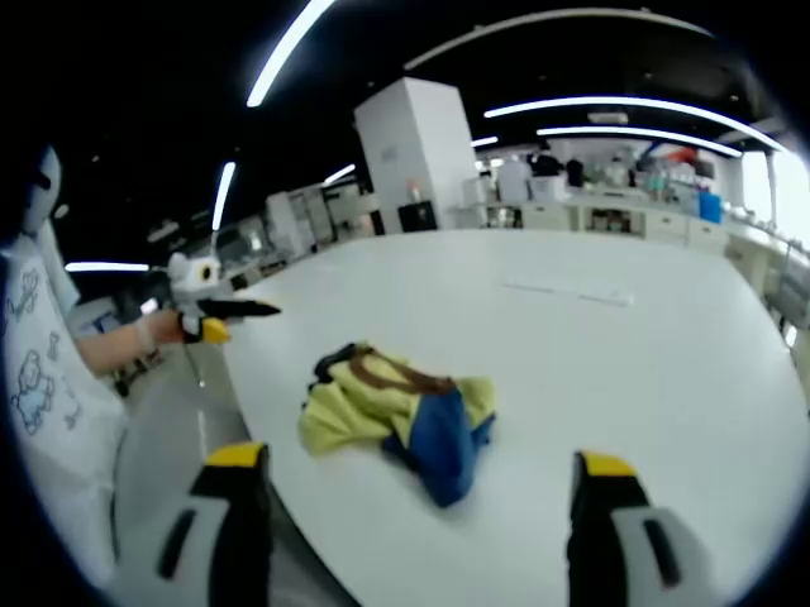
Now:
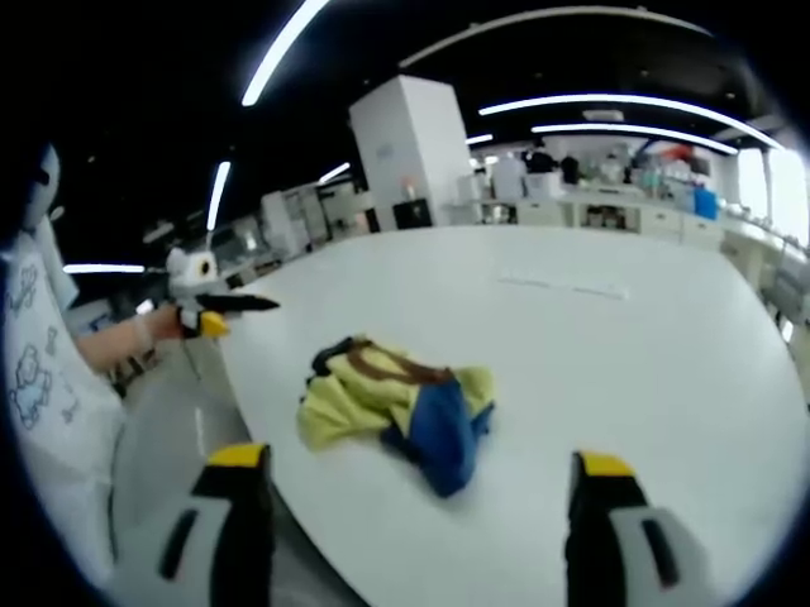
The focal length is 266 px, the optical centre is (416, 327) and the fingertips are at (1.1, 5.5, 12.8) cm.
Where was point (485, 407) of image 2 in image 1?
[486, 418]
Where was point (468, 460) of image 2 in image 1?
[467, 472]
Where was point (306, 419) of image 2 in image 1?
[308, 426]
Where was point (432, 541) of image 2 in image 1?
[430, 550]
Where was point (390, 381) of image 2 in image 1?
[391, 390]
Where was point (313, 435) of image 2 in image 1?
[314, 442]
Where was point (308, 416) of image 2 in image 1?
[309, 424]
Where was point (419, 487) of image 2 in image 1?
[418, 496]
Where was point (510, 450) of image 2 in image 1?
[511, 459]
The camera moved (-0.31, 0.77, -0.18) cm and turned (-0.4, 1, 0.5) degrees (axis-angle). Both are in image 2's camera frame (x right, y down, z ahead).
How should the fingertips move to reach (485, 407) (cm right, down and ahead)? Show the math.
Match in image 1: (486, 418)
Lens distortion: small
With the camera's turn undone = (486, 418) rotated by (0.4, -1, -0.5) degrees = (482, 415)
Disparity in y = 415 - 407 = 8 px, too small to triangulate
Depth ~ 25.8 cm
Right of the camera ~ 7.1 cm
Down from the camera ~ 8.2 cm
Offset = (right, down, depth) - fingertips = (7.1, 8.2, 25.8) - (1.1, 5.5, 12.8) = (6.0, 2.7, 13.0) cm
Would closing now pinch that exact spot? no
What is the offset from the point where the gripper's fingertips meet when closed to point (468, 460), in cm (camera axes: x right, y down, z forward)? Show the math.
Match in image 1: (467, 472)
Lens distortion: too large to triangulate
Depth ~ 19.8 cm
Right of the camera ~ 4.4 cm
Down from the camera ~ 11.1 cm
Offset = (right, down, depth) - fingertips = (4.4, 11.1, 19.8) - (1.1, 5.5, 12.8) = (3.3, 5.6, 7.0) cm
Would closing now pinch that exact spot? no
